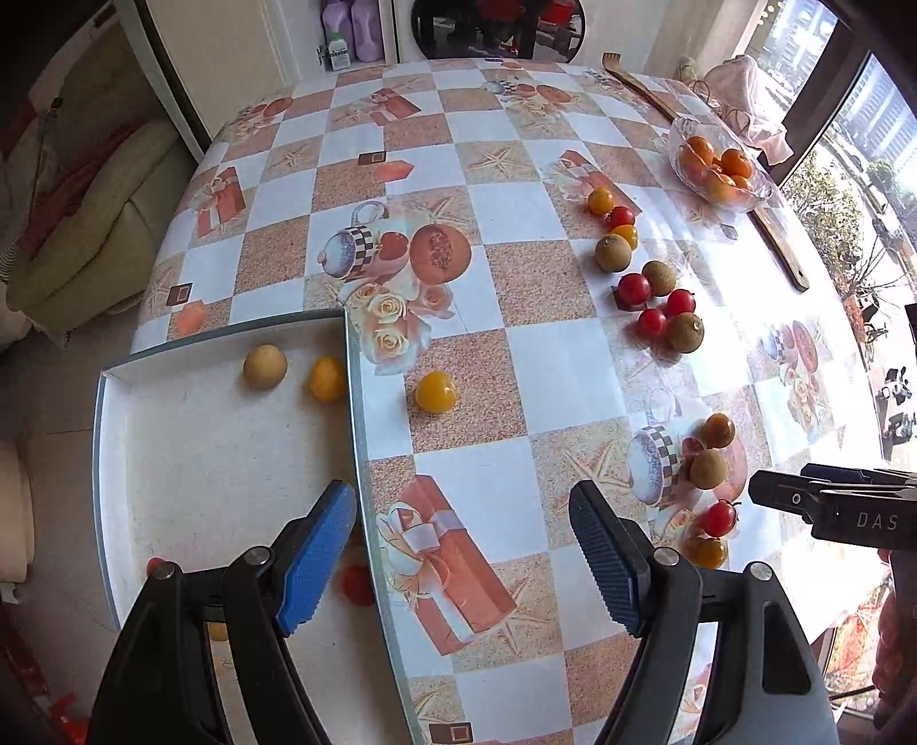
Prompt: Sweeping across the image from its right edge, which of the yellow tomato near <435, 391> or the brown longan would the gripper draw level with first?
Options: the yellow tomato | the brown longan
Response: the yellow tomato

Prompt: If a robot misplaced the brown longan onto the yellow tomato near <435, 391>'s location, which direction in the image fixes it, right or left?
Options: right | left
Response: left

